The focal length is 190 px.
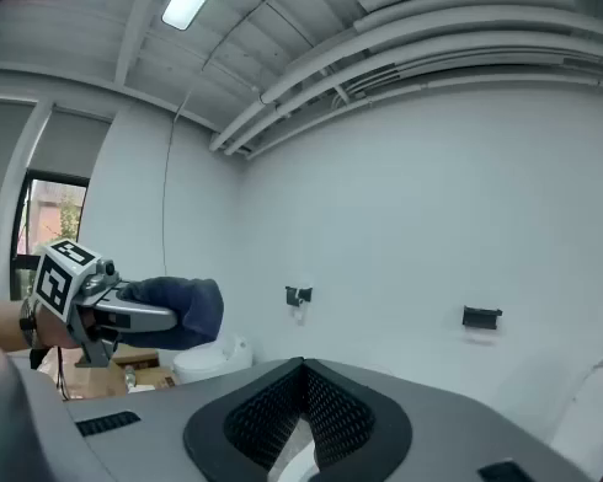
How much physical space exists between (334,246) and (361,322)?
1.713 feet

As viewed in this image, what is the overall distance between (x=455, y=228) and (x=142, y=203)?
2.28m

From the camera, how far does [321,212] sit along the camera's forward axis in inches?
53.36

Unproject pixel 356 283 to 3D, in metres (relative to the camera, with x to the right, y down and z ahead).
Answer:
(0.335, 0.255, 1.081)

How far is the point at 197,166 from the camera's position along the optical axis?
1783 millimetres

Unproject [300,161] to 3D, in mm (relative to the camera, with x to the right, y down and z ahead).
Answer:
(-7, -705, 1612)

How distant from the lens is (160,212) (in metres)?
1.49

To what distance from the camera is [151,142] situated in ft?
4.68

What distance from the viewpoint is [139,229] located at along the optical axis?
1.34 m

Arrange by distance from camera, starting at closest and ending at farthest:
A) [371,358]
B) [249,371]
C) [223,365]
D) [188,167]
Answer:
[249,371], [371,358], [223,365], [188,167]

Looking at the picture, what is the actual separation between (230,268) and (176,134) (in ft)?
5.05

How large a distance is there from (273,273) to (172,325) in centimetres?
138.6

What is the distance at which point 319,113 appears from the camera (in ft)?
5.29

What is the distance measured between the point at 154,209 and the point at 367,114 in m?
1.94

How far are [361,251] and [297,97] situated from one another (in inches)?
48.86

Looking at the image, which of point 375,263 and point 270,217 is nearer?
point 375,263

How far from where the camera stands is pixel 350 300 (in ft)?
3.55

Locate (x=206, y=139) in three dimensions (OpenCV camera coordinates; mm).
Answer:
(-1043, -1147, 1851)

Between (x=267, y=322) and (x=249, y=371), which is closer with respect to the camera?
(x=249, y=371)

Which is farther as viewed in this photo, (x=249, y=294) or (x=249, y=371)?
(x=249, y=294)

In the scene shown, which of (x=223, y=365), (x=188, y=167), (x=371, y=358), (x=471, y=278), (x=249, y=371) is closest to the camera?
(x=249, y=371)

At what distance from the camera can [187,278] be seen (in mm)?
1614

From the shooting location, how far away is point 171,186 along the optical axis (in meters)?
1.58
